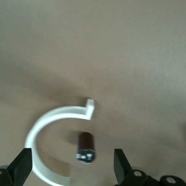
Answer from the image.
Taking its longest dimension, the capacitor at <86, 147> measures about 5 cm.
Between the capacitor at <86, 147> and the clip at <35, 132>, the distance is 8 cm.
The range from the camera to the capacitor at <86, 147> is 25 cm.
